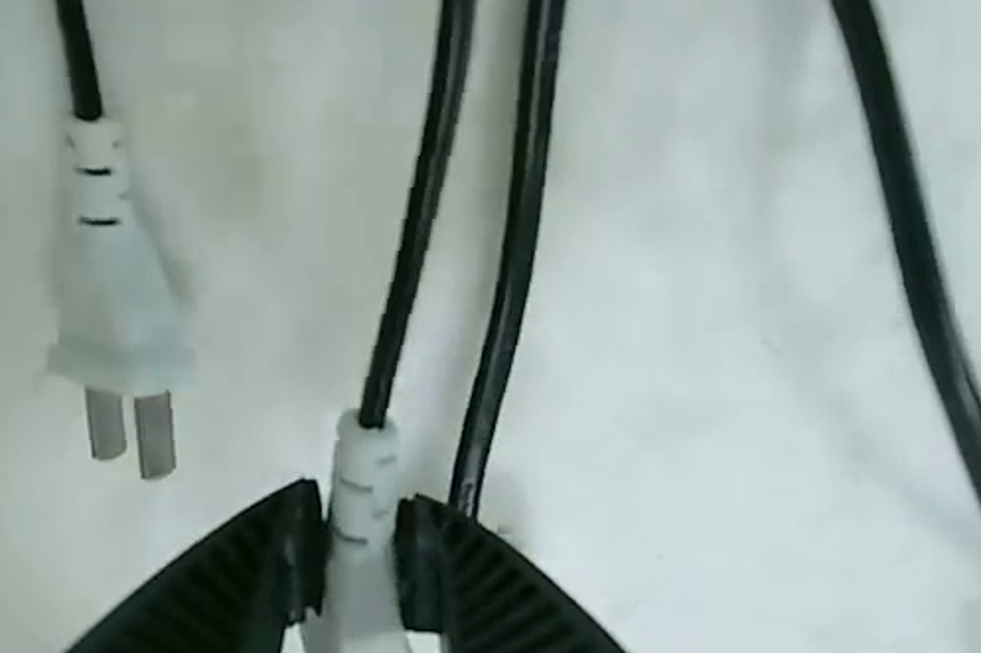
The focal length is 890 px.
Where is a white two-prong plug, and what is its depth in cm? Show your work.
Position in the image: (121, 348)
Opposite edges: (56, 295), (177, 301)
Size in the image = √((177 − 56)² + (301 − 295)²) = 121 px
Actual size ≈ 1.9 cm
Distance = focal length × actual size / size in the image = 890 × 1.9 / 121 = 14.0 cm
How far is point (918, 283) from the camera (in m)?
0.12
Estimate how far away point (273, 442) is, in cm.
15.6
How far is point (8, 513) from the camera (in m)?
0.17
